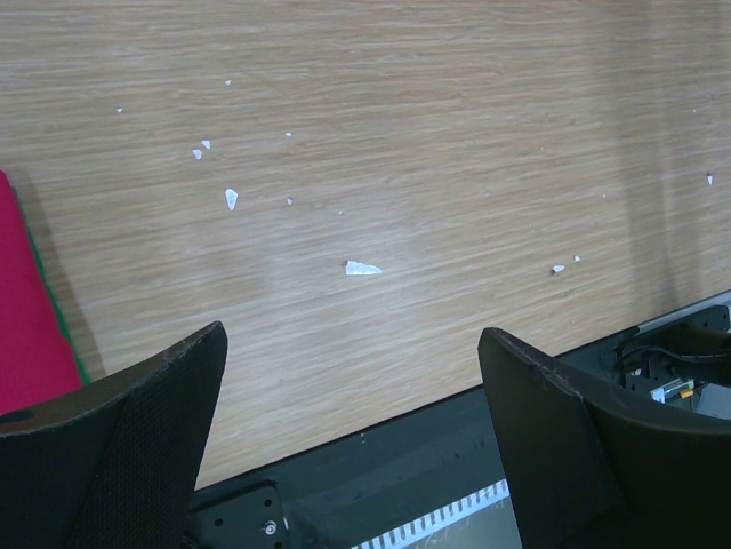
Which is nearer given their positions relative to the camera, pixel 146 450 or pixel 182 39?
pixel 146 450

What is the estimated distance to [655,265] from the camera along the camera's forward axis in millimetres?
546

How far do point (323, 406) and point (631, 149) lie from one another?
17.76 inches

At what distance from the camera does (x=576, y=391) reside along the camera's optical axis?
8.7 centimetres

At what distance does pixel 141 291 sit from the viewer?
335 mm

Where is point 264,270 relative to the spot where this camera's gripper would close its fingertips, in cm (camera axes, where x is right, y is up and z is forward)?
(-8.1, 2.4, 22.0)

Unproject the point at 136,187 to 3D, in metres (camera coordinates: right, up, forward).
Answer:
(-0.171, 0.067, 0.330)

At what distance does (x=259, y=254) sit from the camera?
0.367 metres

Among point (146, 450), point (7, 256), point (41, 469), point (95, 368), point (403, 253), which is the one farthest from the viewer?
point (403, 253)

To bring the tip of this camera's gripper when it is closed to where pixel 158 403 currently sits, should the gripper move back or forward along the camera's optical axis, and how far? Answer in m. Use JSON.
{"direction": "back", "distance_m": 0.053}

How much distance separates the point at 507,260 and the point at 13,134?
1.392 feet

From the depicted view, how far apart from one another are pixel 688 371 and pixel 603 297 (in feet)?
0.442

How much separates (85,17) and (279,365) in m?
0.293

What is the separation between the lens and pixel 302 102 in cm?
37.2

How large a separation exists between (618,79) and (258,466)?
553 millimetres

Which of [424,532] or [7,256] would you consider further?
[424,532]

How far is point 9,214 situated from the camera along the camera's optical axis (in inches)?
11.01

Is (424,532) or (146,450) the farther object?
(424,532)

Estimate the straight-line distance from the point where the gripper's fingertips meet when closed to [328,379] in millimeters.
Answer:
259

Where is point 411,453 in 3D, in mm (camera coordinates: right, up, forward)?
(43, -169, 429)

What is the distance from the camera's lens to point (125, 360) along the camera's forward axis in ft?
1.097

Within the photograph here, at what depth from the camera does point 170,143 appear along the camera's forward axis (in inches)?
13.26

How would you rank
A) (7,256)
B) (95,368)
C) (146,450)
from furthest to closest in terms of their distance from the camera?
(95,368) → (7,256) → (146,450)

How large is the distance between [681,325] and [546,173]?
27.1cm

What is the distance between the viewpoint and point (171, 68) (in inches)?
13.15

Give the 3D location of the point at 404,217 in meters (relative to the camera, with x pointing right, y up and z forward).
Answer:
(0.035, 0.054, 0.414)

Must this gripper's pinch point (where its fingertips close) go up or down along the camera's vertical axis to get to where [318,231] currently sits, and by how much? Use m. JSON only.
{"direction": "up", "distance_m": 0.057}
